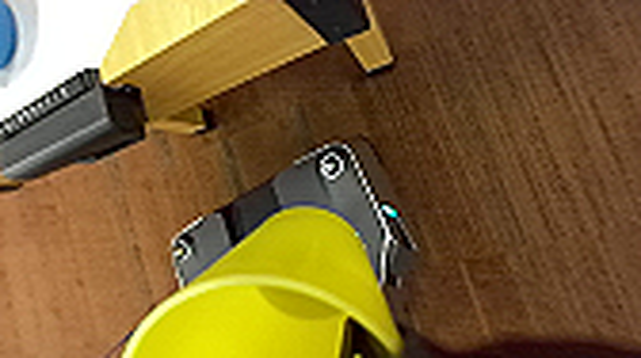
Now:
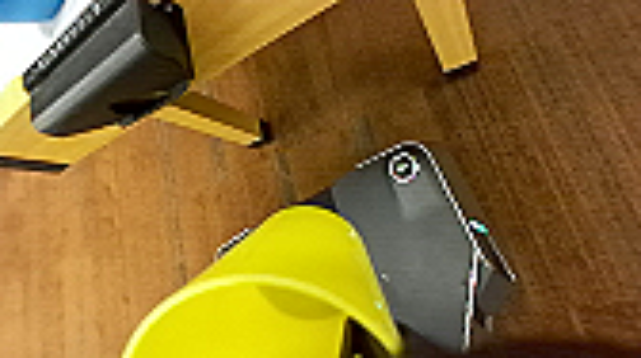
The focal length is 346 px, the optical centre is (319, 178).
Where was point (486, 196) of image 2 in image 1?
[401, 177]
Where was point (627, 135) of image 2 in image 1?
[503, 127]
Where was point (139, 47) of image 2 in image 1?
[107, 128]
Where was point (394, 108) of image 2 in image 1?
[326, 99]
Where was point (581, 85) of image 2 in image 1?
[472, 85]
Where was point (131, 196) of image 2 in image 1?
[72, 182]
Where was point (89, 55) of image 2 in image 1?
[59, 127]
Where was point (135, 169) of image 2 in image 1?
hidden
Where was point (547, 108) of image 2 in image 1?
[447, 104]
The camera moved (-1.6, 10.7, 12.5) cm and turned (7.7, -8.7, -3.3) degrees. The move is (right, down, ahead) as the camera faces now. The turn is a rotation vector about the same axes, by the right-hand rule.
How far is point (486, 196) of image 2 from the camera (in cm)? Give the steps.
In image 1: (401, 177)
Lens distortion: small
Corrected for the turn = (401, 177) rotated by (-7.7, 8.7, 3.3) degrees = (459, 232)
Parallax in y = 232 - 196 = 36 px
Pixels from centre = 232 - 178 = 54 px
Depth = (focal length × move down - pixels from centre × move ahead) / parallax = (346 × 10.7 - 54 × 12.5) / 36 = (3702.2 - 675) / 36 = 3027.2 / 36 = 84.1 cm
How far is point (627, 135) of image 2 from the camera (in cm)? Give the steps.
In image 1: (503, 127)
Lens distortion: small
Corrected for the turn = (503, 127) rotated by (-7.7, 8.7, 3.3) degrees = (576, 184)
Parallax in x = 576 - 627 = -51 px
Pixels from centre = 576 - 319 = 257 px
Depth = (focal length × move right - pixels from centre × move ahead) / parallax = (346 × (-1.6) - 257 × 12.5) / (-51) = (-553.6 - 3212.5) / (-51) = -3766.1 / (-51) = 73.8 cm
